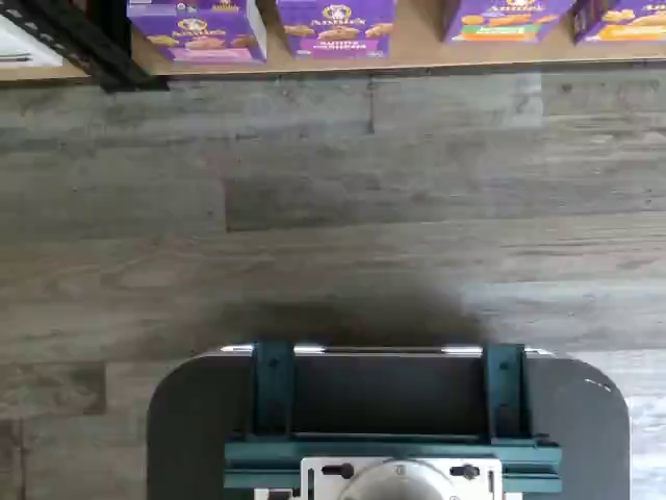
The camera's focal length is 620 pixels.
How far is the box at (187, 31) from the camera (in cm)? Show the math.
Real size ≈ 16.4 cm
Edges: (142, 31), (265, 31)
Apparent size = 265 - 142 = 123 px
Depth = focal length × real size / apparent size = 620 × 16.4 / 123 = 82.7 cm
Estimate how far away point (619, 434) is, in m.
0.665
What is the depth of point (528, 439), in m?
0.626
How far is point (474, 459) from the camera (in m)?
0.570
